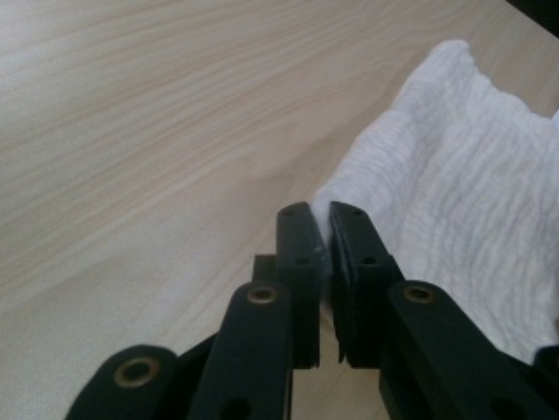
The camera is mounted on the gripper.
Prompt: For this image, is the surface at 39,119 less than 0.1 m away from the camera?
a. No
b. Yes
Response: a.

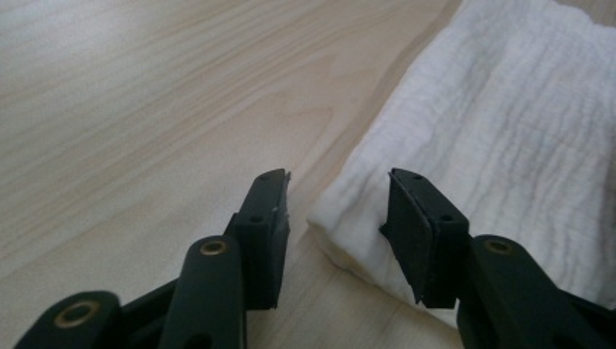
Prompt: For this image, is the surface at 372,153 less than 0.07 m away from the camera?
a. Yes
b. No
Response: b.

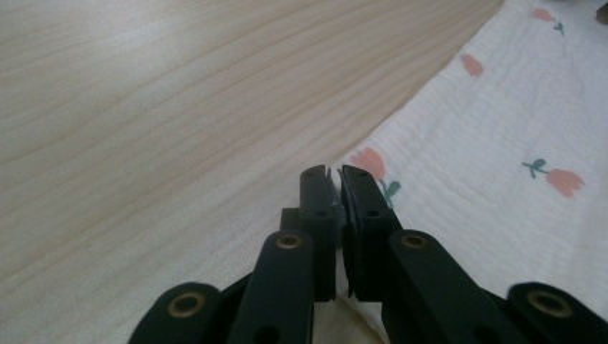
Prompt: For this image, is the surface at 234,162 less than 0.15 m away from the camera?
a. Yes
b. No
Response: a.

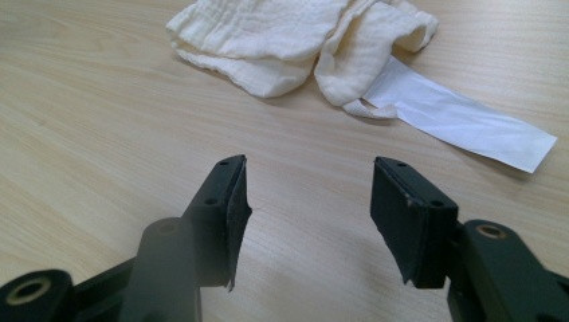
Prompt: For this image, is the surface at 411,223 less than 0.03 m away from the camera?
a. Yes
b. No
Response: b.

